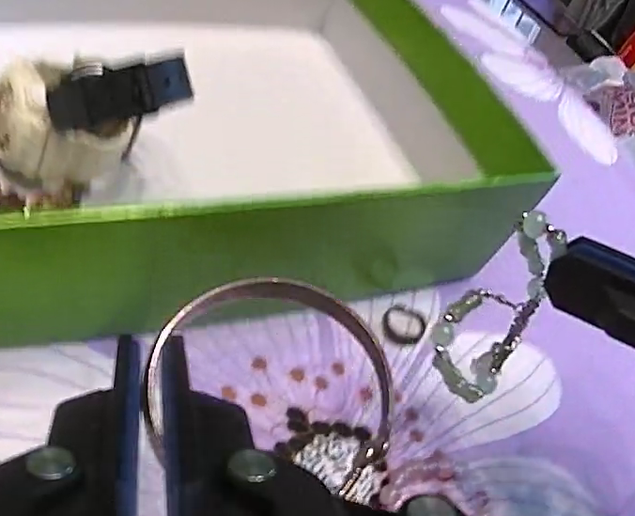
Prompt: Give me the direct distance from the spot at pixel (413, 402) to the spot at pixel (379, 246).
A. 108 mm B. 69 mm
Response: B. 69 mm

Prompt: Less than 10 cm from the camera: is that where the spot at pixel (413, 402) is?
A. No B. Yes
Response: A. No

